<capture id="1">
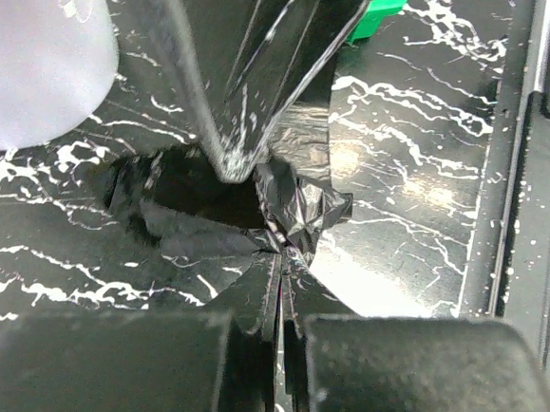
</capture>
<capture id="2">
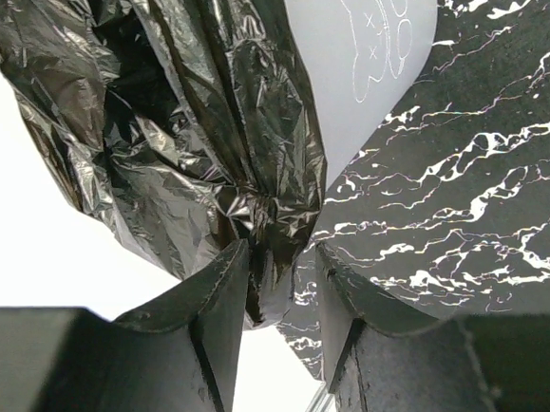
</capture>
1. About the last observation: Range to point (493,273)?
It's about 0.425 meters away.
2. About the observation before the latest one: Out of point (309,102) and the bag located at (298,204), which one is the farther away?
The more distant is point (309,102).
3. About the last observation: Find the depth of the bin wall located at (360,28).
It's 0.200 meters away.
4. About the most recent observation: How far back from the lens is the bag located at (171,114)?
It's about 0.184 meters away.
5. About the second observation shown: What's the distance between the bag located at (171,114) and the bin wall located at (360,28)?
Looks like 0.112 meters.
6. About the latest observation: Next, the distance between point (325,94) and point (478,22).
Looks like 0.216 meters.
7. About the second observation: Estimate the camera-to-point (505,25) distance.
I'd estimate 0.296 meters.
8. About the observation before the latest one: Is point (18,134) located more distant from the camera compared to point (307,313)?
Yes.
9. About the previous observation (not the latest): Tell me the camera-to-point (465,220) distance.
Roughly 0.366 meters.
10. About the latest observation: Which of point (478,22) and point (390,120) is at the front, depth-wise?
Closer: point (478,22)
